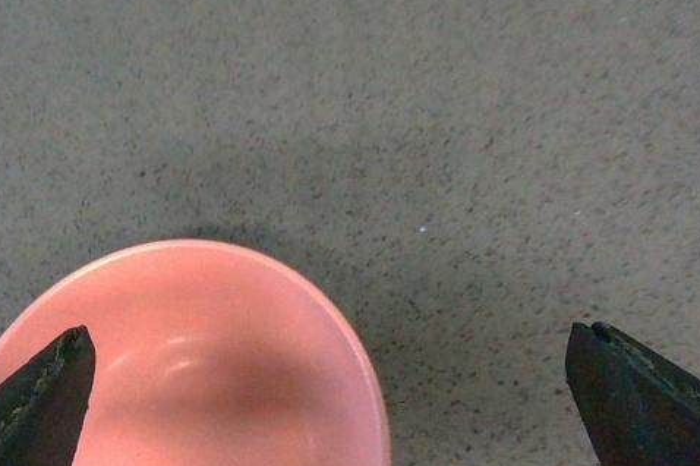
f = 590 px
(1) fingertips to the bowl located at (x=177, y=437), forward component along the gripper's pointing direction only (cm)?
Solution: 8.0
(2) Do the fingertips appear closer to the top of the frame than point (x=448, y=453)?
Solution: yes
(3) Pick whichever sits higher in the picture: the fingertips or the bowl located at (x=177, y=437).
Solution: the fingertips
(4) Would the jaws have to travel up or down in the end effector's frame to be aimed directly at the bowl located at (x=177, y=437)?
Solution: down
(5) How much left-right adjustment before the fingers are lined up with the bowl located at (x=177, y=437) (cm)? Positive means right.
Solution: -4.3
